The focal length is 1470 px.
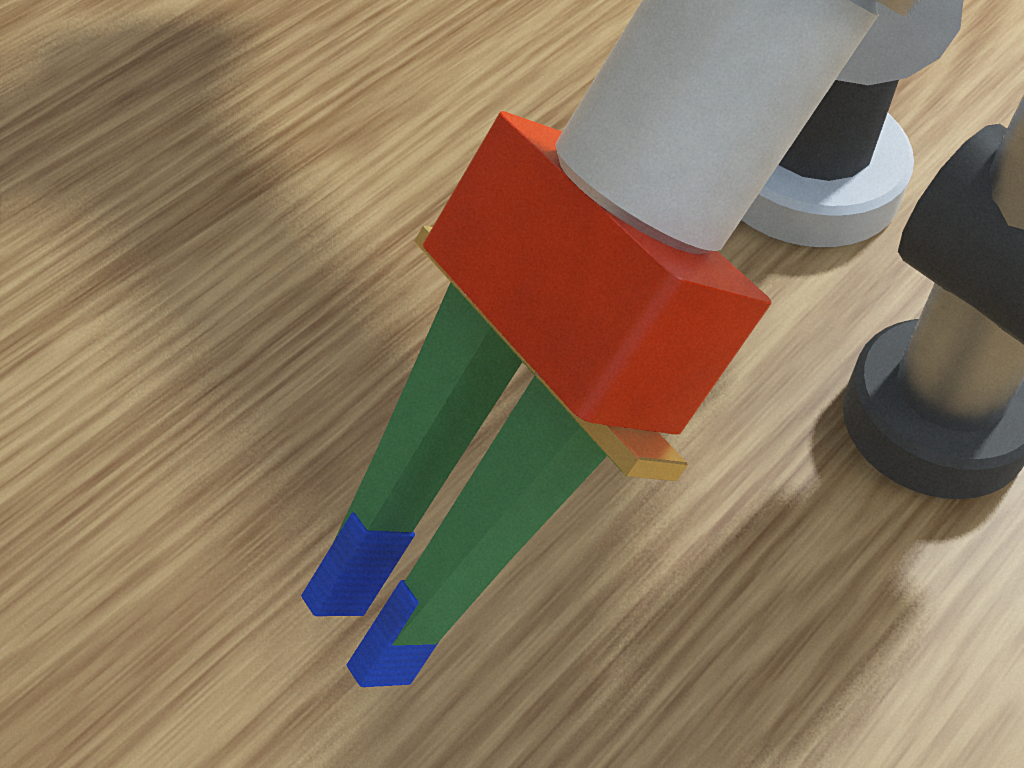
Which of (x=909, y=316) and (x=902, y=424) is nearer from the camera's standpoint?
(x=902, y=424)

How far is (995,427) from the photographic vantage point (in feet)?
2.536

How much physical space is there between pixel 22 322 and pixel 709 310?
0.571 metres

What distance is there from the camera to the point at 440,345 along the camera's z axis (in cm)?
39.4

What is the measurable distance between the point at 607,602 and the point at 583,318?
0.407 m

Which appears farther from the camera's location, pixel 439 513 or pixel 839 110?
pixel 839 110

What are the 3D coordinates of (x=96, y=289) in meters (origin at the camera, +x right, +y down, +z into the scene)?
(-0.236, -0.054, 0.836)

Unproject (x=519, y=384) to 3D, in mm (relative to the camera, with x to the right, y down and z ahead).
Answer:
(4, 0, 814)

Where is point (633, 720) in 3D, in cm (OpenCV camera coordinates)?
(5.7, 15.8, 69.3)

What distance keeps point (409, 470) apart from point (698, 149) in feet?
0.403

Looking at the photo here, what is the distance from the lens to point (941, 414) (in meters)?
0.764

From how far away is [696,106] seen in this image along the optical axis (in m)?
0.331

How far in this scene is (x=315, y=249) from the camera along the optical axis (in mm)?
867

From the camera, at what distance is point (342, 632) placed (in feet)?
2.334

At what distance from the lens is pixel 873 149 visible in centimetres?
88.2

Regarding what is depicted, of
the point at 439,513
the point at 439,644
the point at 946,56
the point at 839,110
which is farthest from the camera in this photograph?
the point at 946,56

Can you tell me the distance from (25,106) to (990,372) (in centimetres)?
60.1

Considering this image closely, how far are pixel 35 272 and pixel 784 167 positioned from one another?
0.443 meters

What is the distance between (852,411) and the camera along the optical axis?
0.795 metres

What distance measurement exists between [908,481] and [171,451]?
388 mm

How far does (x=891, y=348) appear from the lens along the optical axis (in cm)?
80.2

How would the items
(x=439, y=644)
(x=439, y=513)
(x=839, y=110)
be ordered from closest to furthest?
(x=439, y=644), (x=439, y=513), (x=839, y=110)

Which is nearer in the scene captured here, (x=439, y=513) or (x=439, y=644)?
(x=439, y=644)
